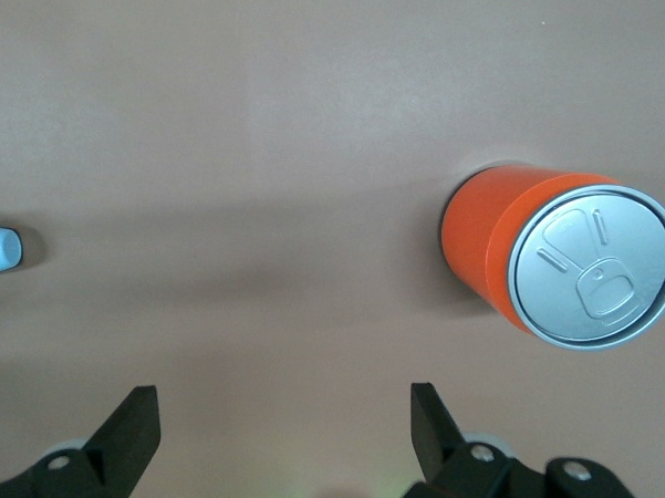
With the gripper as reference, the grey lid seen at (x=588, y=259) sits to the right.
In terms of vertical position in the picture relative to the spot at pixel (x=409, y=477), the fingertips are further up.
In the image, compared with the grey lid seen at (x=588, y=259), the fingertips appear lower.
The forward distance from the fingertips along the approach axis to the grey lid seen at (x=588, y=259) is 0.24 metres.
